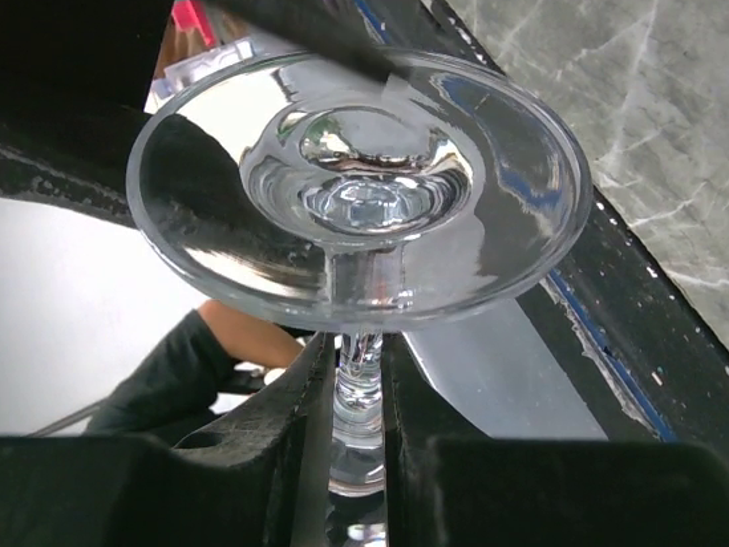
Question: Compare the depth of the spot at [432, 394] and the spot at [19, 501]; which is closer to the camera?
Answer: spot at [19, 501]

Question: What's the camera's distance to the spot at [647, 503], in centimeters? Round it. Leave out the unit.
Answer: 3

Question: Which object has the greater depth, the spot at [635, 379] or the spot at [628, 145]?
Answer: spot at [635, 379]

